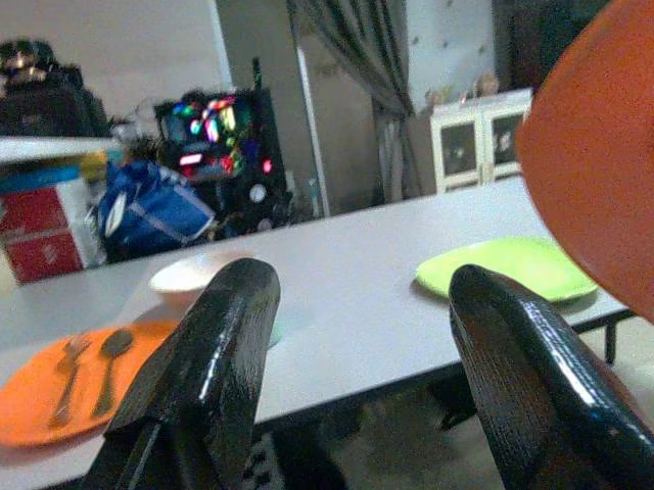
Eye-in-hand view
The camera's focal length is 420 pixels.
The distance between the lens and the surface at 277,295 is 104 mm.
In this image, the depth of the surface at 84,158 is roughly 1084 mm.
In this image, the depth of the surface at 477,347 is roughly 88 mm.
